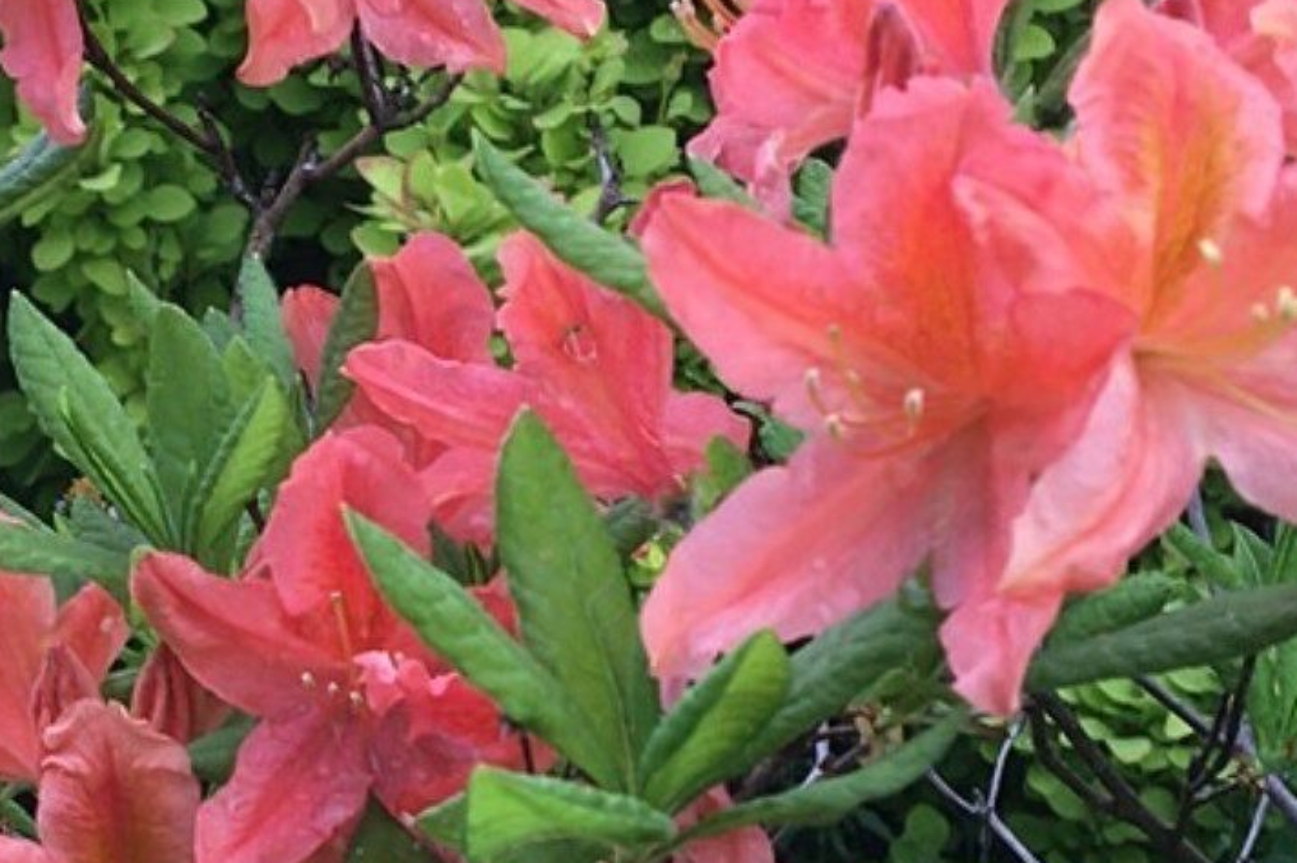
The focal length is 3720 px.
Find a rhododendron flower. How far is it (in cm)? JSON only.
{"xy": [878, 385], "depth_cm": 49.1}
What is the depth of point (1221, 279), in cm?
47.4
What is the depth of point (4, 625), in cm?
63.5
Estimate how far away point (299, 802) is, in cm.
57.7
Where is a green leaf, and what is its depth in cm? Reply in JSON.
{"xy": [576, 601], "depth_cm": 51.9}
